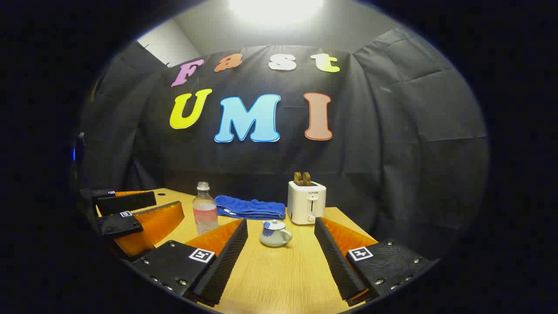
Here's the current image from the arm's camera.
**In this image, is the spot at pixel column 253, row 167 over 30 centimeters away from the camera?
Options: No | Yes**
Yes

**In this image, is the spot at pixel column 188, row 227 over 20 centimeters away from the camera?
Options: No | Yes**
Yes

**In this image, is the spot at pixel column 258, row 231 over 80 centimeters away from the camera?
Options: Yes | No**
No

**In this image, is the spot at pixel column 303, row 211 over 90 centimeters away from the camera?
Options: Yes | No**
No

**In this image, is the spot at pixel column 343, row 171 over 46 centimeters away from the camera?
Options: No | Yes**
Yes

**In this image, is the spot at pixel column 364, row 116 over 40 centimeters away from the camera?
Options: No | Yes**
Yes

